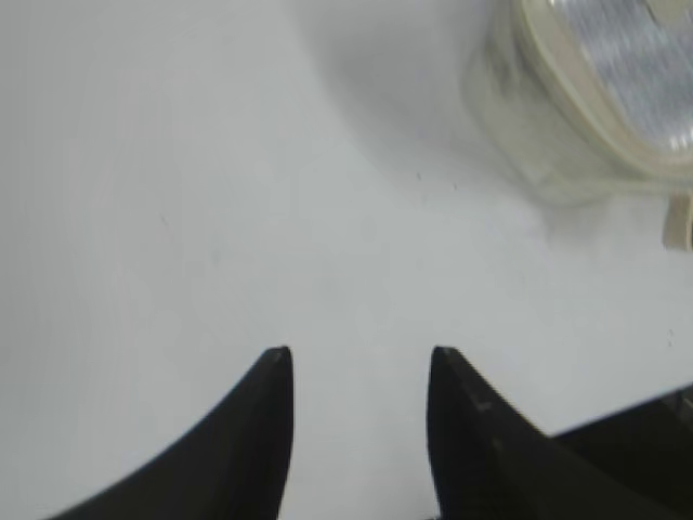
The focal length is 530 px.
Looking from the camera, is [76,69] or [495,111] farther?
[76,69]

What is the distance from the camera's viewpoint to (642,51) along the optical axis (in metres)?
0.255

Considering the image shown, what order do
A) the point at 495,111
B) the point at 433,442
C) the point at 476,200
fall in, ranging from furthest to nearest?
the point at 476,200 > the point at 495,111 > the point at 433,442

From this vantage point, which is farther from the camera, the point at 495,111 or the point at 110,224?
the point at 110,224

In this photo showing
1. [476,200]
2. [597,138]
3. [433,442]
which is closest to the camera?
[433,442]

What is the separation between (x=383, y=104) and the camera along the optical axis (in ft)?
1.300

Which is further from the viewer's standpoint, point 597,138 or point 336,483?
point 336,483

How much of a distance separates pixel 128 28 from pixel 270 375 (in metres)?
0.397

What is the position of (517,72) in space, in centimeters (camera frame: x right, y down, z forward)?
(8.5, -8.5, 26.7)

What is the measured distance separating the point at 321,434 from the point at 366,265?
122 mm

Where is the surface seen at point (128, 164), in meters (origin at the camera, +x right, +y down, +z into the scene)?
(-0.164, -0.059, 0.403)

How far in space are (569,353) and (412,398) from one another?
4.41 inches

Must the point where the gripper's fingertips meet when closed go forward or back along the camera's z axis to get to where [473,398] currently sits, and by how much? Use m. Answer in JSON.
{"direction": "back", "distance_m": 0.027}

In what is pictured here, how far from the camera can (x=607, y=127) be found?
253mm

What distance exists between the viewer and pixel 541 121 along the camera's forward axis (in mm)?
281

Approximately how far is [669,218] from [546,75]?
0.173 m

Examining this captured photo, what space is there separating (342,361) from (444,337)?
0.074 meters

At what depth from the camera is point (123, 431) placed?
0.382m

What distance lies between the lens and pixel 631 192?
29.8cm

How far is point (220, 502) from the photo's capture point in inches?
2.53

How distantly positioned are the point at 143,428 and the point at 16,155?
0.227 meters

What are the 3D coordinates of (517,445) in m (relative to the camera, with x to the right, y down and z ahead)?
(0.025, 0.030, 0.079)

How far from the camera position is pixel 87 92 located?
1.347 feet

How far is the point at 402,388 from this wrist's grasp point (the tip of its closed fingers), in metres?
0.265

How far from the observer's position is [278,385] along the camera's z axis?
100 millimetres

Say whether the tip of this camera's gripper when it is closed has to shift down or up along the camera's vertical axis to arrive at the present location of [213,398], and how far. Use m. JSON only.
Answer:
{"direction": "down", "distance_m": 0.079}

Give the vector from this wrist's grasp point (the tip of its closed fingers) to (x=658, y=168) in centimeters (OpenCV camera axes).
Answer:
(14.6, -6.7, 13.6)
